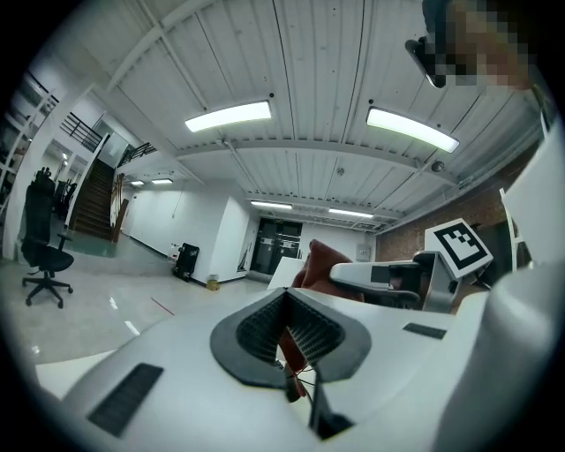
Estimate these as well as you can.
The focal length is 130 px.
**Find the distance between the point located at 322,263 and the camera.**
0.17 m

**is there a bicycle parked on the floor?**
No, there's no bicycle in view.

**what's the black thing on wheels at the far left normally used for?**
Sitting on

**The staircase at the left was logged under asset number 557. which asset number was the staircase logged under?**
The staircase was logged under asset number 557.

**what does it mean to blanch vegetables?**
Boil briefly, then chill in ice water

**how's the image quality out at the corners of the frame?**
Dark, with heavy fisheye vignetting

